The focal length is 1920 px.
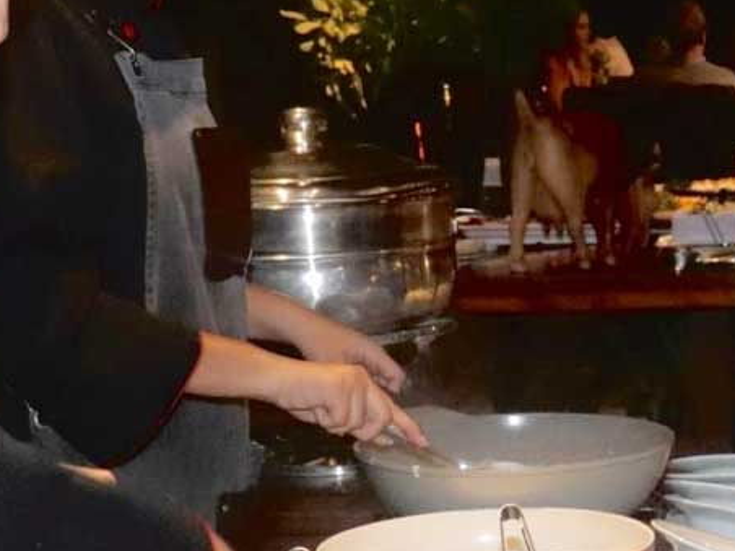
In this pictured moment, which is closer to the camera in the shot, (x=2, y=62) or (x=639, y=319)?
(x=2, y=62)

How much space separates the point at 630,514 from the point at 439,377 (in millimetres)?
1706

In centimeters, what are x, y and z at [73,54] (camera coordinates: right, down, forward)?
(-36, -27, 234)

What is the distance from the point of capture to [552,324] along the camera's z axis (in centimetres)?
451

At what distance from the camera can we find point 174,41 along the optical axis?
2.64 m

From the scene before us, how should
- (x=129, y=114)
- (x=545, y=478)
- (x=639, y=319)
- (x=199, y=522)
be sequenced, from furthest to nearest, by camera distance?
(x=639, y=319) → (x=129, y=114) → (x=545, y=478) → (x=199, y=522)

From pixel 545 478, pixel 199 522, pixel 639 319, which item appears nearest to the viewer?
pixel 199 522

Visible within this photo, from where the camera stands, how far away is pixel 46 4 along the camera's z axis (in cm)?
233

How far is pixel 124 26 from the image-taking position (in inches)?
98.9

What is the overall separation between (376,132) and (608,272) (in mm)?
872

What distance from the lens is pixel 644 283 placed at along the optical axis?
14.0 ft

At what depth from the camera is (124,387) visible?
88.4 inches

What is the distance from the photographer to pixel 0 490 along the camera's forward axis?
1144mm

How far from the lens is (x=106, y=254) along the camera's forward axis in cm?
240

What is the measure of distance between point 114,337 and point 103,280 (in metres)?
0.22

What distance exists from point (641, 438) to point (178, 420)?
659 mm

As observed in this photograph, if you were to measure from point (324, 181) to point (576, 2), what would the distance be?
2.21m

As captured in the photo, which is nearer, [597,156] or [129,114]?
[129,114]

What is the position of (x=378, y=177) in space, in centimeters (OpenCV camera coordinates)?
(2, -16, 324)

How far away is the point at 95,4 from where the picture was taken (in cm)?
247

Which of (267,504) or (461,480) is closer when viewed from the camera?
(461,480)

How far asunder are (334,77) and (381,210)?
1.68 m

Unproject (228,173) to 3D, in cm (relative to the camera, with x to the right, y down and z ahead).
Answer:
(-19, -14, 261)
